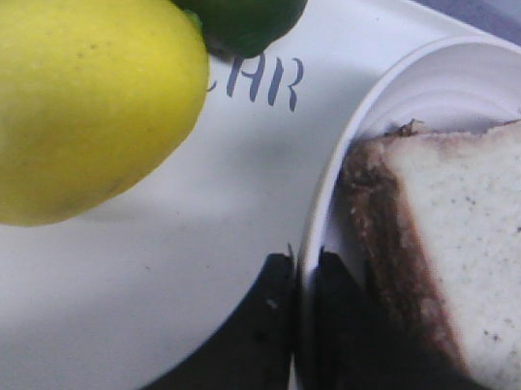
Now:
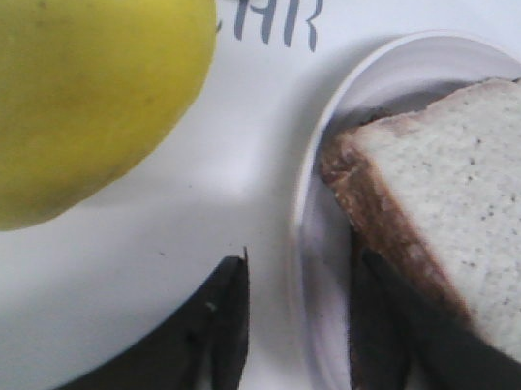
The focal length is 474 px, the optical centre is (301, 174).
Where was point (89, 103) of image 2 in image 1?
[105, 128]
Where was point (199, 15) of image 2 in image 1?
[195, 71]
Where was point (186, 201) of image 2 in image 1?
[172, 227]
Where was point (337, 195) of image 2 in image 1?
moved
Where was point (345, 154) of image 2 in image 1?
moved
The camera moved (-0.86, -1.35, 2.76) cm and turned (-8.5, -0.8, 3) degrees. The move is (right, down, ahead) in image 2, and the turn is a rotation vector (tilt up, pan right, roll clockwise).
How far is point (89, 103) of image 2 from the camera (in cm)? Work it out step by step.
Same point in image 1: (105, 128)
Lens distortion: small
Corrected for the turn = (105, 128) rotated by (8.5, 0.8, -3) degrees = (104, 66)
Disparity in y = 66 − 103 = -37 px
Pixels from centre = 66 − 174 = -108 px
Depth = (focal length × move down − pixels from centre × move ahead) / disparity = (474 × (-1.35) − (-108) × 2.76) / (-37) = (-639.9 − (-298.08)) / (-37) = -341.82 / (-37) = 9.2 cm
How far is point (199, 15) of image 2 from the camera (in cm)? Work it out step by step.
Same point in image 1: (195, 71)
Lens distortion: small
Corrected for the turn = (195, 71) rotated by (8.5, 0.8, -3) degrees = (190, 1)
Disparity in y = 1 − 15 = -14 px
Pixels from centre = 1 − 174 = -173 px
Depth = (focal length × move down − pixels from centre × move ahead) / disparity = (474 × (-1.35) − (-173) × 2.76) / (-14) = (-639.9 − (-477.48)) / (-14) = -162.42 / (-14) = 11.6 cm
